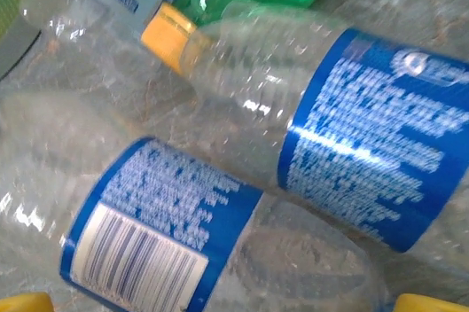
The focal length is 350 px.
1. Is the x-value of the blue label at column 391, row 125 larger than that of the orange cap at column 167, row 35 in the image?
yes
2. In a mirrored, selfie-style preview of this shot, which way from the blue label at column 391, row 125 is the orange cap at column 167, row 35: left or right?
right
